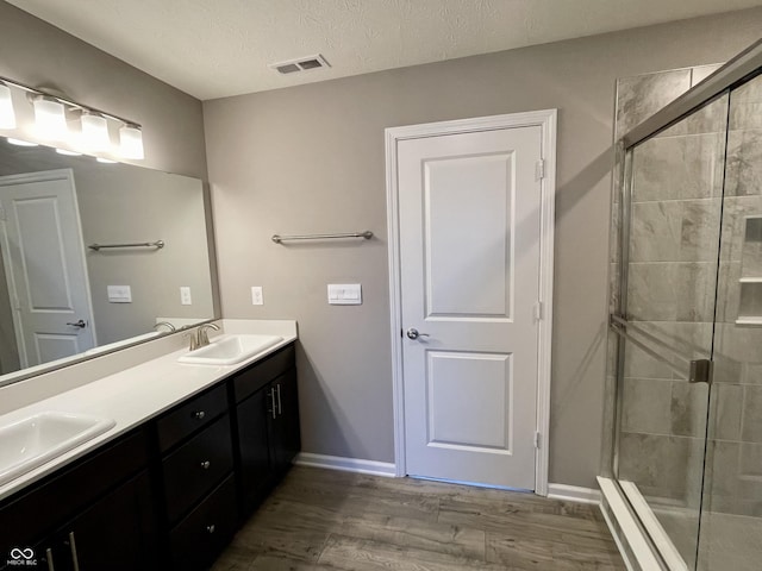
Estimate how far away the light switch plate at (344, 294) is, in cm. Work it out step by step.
Edge pixels: (327, 294), (362, 294)
True size ≈ 22.0 cm
Apparent size = 362 - 327 = 35 px
Focal length ≈ 350 px
Distance from the camera = focal length × true size / apparent size = 350 × 22.0 / 35 = 220.0 cm
